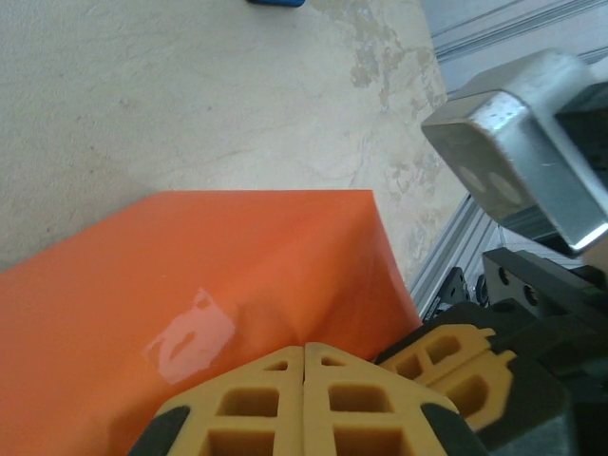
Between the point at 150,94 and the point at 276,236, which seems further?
the point at 150,94

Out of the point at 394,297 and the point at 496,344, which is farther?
the point at 394,297

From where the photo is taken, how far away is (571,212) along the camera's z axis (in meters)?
0.080

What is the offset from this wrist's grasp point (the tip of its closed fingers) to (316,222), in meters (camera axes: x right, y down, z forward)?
(0.004, -0.035, 0.020)

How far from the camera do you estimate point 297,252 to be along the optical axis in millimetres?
104

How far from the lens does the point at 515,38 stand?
527mm

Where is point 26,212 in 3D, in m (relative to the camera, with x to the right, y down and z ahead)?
(-0.138, -0.007, 0.184)

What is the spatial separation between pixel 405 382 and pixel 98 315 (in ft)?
0.262

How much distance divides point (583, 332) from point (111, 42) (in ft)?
0.844

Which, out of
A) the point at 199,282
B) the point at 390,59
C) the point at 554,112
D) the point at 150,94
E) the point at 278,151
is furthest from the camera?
the point at 390,59

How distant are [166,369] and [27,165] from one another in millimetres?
164

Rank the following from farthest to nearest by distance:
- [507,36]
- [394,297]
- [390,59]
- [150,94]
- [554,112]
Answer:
[507,36]
[390,59]
[150,94]
[394,297]
[554,112]

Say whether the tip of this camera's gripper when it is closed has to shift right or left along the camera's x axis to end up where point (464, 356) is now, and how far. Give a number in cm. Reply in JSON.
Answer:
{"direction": "right", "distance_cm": 4.4}

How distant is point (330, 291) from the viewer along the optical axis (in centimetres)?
11.0

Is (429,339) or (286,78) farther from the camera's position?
(286,78)

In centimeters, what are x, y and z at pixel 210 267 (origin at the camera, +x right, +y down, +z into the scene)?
(-2.5, 1.2, 10.3)

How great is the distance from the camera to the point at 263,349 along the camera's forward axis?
93 mm

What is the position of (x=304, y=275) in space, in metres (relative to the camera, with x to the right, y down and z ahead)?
(0.001, 0.014, 0.103)

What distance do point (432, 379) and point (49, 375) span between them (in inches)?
3.69

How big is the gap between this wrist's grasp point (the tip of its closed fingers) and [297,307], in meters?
0.014

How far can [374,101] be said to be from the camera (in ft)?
1.349

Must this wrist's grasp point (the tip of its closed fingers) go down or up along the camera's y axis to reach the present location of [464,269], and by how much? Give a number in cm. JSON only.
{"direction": "down", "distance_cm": 3.4}

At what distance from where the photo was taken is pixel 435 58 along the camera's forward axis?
1.728 feet

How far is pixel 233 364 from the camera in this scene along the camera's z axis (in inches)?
3.42

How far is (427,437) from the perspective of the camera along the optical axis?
0.054 m

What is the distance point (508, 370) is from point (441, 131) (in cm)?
6.6

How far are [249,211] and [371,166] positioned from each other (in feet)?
0.947
